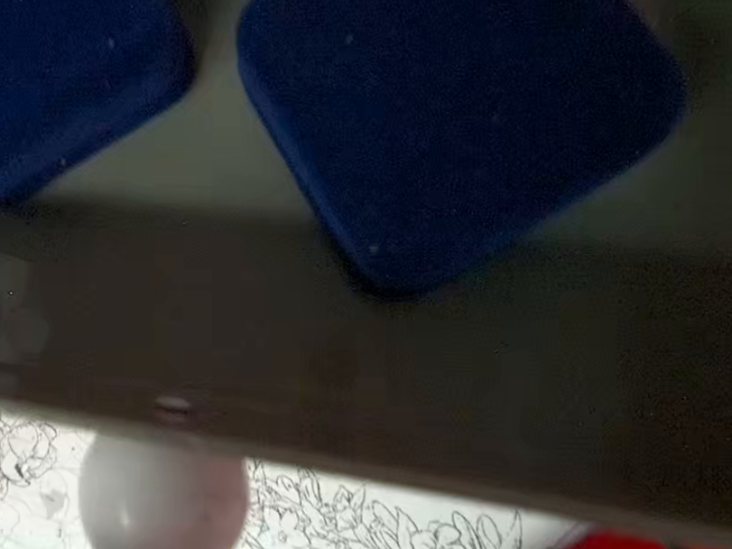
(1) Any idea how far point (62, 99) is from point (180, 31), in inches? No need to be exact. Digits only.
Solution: 1
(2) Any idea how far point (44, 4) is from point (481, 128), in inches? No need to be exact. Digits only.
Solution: 3
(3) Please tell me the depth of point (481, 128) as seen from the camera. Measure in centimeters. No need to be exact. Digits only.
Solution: 11
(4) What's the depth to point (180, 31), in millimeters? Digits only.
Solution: 116
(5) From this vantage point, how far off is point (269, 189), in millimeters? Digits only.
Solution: 132
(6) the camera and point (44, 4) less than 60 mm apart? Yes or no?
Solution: no
